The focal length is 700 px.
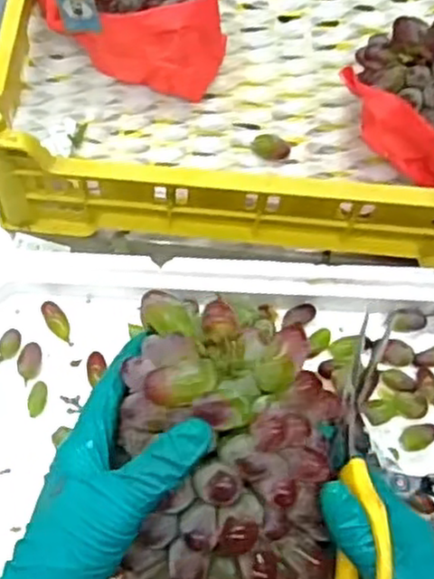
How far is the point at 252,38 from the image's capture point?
0.681m

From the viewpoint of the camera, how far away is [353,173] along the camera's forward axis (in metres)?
0.622

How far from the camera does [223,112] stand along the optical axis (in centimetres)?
64.2

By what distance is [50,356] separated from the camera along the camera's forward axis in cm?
56.1

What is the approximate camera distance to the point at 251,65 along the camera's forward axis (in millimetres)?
663

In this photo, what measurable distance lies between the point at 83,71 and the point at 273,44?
177 millimetres

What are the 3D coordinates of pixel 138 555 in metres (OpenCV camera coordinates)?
(-0.037, 0.123, 0.319)

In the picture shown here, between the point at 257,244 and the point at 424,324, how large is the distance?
0.150m

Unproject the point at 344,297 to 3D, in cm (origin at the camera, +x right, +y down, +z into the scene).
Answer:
(9.5, 0.7, 57.5)

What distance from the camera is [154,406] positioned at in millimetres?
315

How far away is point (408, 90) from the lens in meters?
0.563

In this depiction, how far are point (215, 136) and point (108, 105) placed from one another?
0.332 feet

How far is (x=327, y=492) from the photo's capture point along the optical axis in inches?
12.61

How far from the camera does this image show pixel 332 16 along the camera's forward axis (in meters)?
0.702

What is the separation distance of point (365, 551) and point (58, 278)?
0.352m

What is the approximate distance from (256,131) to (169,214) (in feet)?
0.356

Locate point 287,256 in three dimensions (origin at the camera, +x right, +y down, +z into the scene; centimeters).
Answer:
(5.8, -2.8, 64.0)
